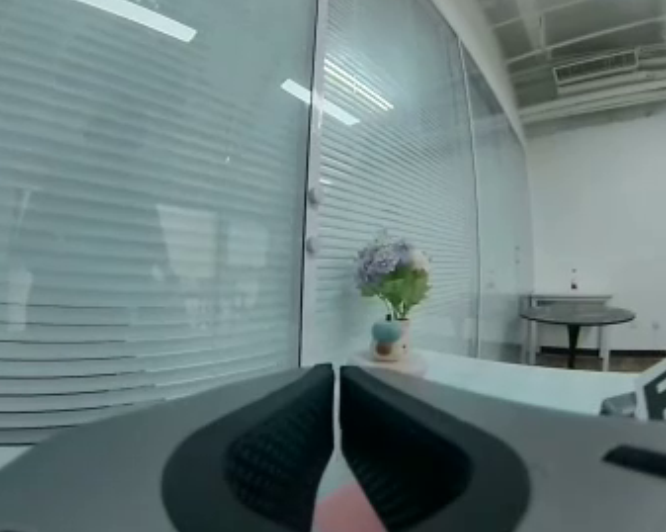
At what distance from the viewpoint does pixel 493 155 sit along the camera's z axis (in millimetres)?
1748

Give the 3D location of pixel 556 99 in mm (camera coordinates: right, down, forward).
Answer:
(2530, -1783, 2528)

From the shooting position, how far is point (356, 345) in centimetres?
68.0

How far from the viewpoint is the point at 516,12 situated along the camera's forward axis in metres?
2.007

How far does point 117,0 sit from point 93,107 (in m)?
0.180

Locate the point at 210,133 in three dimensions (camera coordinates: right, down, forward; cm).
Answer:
(-19.5, -20.4, 41.7)

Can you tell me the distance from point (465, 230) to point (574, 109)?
112.42 inches

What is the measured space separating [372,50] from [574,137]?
3.426m

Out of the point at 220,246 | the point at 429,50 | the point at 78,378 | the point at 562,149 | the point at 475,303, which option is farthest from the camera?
the point at 562,149

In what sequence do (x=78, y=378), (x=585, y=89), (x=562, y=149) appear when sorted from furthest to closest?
(x=562, y=149), (x=585, y=89), (x=78, y=378)

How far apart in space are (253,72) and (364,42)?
0.434 m

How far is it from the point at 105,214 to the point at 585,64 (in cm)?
406.4

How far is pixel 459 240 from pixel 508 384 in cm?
71.4

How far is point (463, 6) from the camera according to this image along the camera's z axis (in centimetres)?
155.8

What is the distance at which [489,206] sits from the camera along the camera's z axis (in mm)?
1564

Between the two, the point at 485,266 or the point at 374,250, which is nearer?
the point at 374,250

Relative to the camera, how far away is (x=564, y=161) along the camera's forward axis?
277.7cm

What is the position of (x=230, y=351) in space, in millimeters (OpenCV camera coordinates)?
(-164, 139, 467)

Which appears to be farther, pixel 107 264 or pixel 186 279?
pixel 186 279

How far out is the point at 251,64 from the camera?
456 millimetres

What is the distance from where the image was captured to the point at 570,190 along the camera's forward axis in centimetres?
275.2

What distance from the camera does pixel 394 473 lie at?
0.078 m
